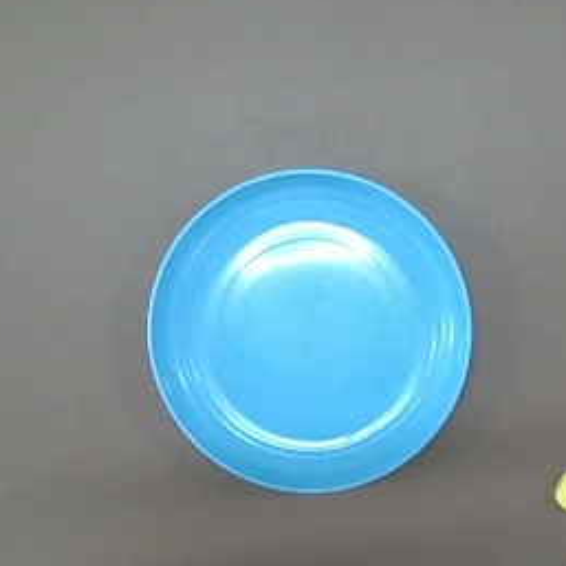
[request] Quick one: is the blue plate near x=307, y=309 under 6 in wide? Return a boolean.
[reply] False
